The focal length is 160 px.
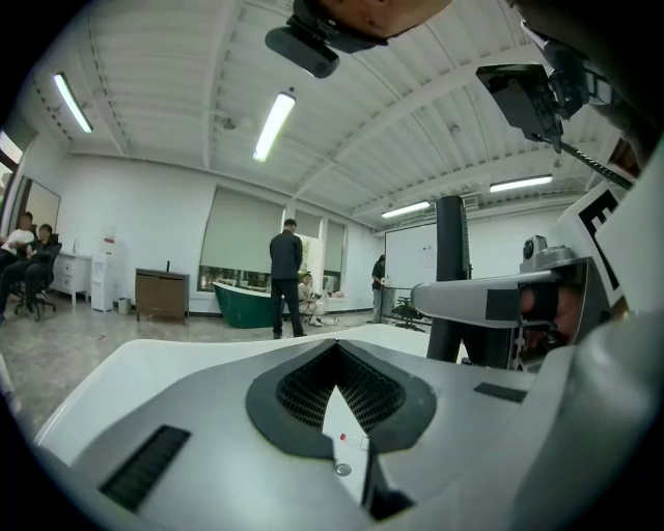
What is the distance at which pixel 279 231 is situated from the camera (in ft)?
10.950

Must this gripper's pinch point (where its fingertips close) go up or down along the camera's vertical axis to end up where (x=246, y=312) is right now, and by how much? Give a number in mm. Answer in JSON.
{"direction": "down", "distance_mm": 689}

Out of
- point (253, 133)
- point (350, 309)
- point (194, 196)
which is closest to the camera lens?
point (253, 133)

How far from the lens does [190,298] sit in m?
2.112

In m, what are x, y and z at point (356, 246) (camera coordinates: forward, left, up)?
(4.514, -0.655, 0.528)

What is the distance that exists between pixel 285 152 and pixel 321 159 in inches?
23.22

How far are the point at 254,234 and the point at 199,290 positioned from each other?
152.6 cm

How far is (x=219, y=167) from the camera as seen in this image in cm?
223.4

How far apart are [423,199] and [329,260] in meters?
2.738

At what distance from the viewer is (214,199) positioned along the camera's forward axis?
2.475 meters

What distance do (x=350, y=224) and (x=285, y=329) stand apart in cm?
324.5

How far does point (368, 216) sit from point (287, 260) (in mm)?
3200

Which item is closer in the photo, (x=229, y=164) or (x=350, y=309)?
(x=229, y=164)

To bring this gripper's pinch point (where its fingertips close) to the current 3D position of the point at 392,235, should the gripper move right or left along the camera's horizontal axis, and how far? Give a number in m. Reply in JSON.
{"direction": "right", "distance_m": 0.889}

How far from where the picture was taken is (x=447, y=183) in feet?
7.201

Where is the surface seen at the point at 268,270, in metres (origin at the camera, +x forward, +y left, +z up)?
(3.202, 1.406, -0.125)

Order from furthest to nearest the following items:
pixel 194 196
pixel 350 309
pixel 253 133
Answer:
pixel 350 309 > pixel 194 196 > pixel 253 133

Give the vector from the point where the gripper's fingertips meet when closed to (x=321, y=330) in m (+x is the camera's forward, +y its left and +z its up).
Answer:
(2.429, 0.226, -1.072)

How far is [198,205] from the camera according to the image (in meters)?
2.275

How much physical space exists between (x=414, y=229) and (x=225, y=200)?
3408 mm

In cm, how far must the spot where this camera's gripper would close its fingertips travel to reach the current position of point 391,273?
226.4

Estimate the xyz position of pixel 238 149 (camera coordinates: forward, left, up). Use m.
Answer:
(1.986, 1.566, 1.878)

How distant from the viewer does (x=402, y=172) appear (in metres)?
2.450

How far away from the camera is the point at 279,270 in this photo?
6.286 ft

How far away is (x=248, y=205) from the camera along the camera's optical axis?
9.498 feet

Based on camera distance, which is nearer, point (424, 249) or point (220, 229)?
point (424, 249)
